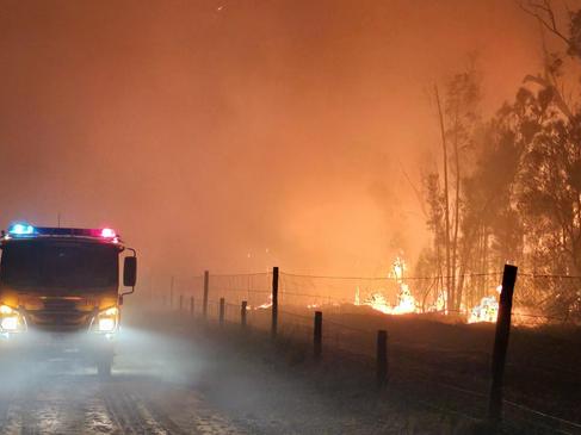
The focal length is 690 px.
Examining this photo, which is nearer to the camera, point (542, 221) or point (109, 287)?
point (109, 287)

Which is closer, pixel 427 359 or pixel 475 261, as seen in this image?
pixel 427 359

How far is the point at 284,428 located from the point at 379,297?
138 ft

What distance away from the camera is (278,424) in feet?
35.0

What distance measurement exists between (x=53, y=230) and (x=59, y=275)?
1108mm

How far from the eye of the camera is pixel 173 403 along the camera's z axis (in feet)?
40.4

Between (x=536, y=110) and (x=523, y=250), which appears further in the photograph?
(x=523, y=250)

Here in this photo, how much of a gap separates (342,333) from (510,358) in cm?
1040

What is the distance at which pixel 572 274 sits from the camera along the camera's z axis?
37214 millimetres

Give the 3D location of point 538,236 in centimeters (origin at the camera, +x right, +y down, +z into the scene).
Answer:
(1633, 126, 4503)

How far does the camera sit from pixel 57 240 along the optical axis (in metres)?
15.1

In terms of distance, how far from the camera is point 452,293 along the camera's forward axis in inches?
1997

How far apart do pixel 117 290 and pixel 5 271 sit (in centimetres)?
231

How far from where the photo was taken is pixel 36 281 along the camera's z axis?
14661 mm

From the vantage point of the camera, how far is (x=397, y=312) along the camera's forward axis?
4601 centimetres

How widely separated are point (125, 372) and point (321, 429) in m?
7.99

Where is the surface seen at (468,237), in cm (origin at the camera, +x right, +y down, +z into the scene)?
(1495, 171, 5773)

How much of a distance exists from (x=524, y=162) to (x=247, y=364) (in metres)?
31.9

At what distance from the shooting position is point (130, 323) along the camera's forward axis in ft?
128

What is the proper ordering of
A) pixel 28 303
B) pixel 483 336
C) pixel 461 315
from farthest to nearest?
pixel 461 315, pixel 483 336, pixel 28 303

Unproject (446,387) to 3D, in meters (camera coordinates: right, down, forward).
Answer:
(2.71, 2.96, 11.91)

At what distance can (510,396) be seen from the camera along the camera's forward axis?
1429cm

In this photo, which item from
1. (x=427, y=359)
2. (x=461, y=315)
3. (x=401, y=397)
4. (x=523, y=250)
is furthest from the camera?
(x=523, y=250)
